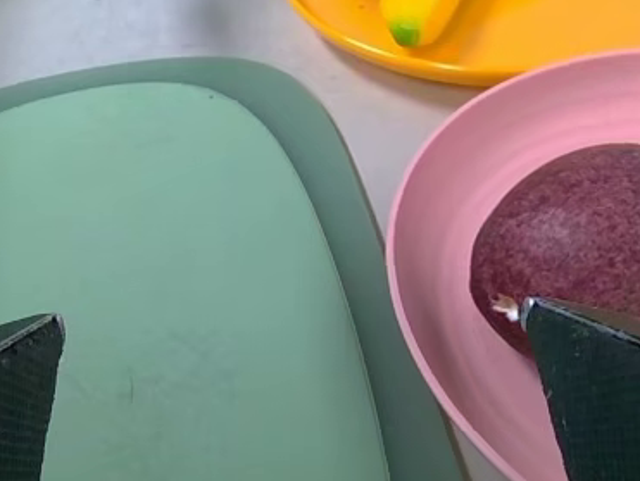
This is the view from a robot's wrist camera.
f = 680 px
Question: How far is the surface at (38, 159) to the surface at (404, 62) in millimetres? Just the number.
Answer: 163

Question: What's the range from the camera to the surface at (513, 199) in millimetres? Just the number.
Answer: 203

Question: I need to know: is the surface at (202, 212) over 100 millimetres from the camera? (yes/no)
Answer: Yes.

